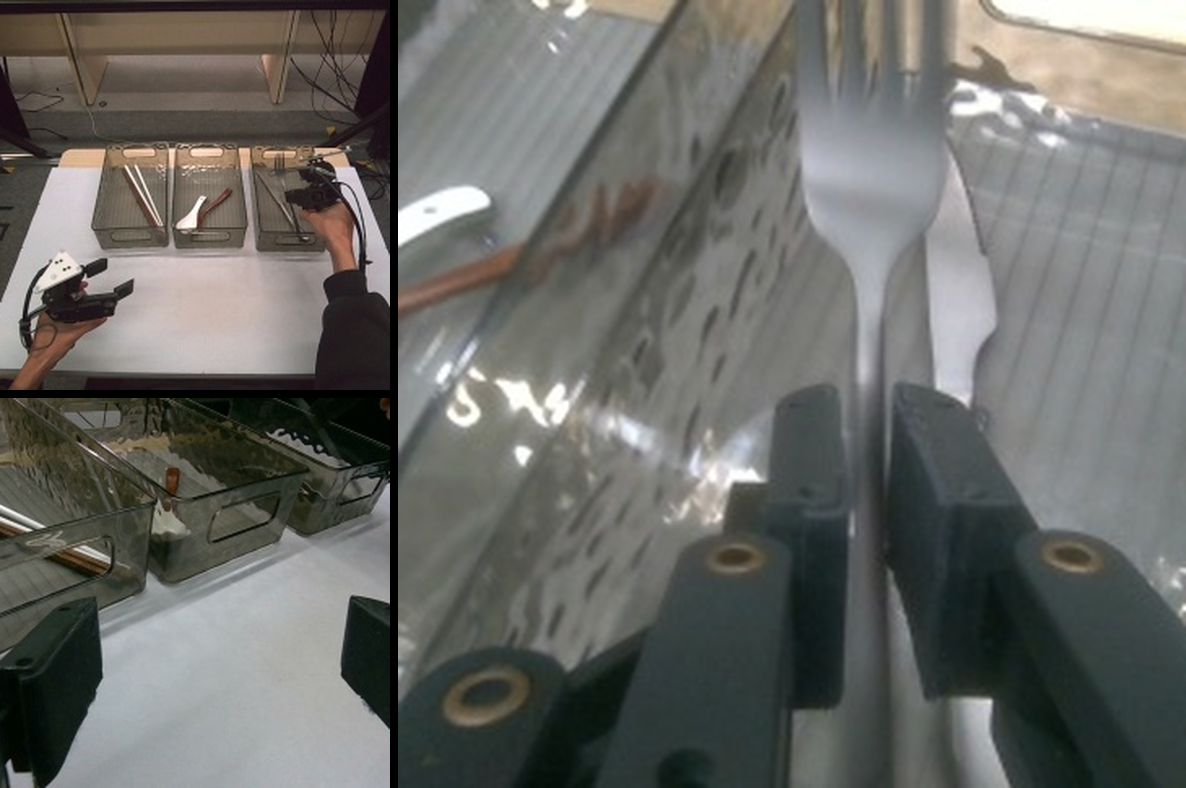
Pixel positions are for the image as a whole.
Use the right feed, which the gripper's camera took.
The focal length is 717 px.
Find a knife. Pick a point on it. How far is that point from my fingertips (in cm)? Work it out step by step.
Where the fingertips would meet: at (858, 436), depth ≈ 11.2 cm
Knife: at (961, 286), depth ≈ 22.3 cm
Ahead = object depth - fingertip depth = 22.3 - 11.2 = 11.1 cm
Right of the fingertips ≈ 4.1 cm
Down from the fingertips ≈ -4.0 cm
Total distance = √(ahead² + right² + down²) = √(11.1² + 4.1² + (-4.0)²) = 12.5 cm
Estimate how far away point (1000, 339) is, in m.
0.221
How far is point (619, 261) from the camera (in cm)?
19.0
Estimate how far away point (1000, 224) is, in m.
0.237
